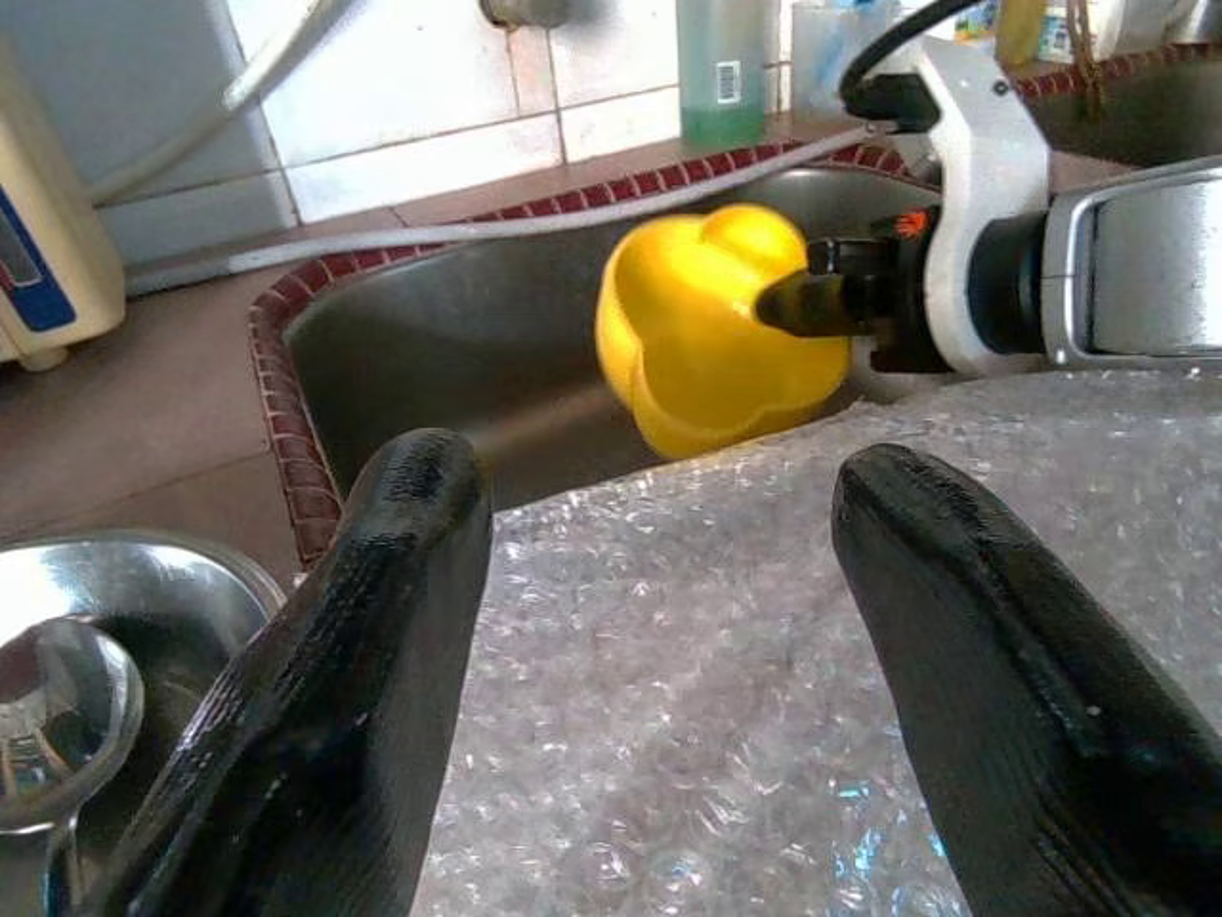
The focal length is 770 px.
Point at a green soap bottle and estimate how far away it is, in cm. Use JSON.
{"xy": [722, 33], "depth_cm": 50.4}
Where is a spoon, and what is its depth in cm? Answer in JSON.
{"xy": [69, 682], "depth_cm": 17.7}
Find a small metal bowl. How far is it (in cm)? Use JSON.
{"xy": [184, 602], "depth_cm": 19.2}
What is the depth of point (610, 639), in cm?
16.0
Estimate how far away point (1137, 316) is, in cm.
21.3
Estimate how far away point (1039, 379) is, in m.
0.217
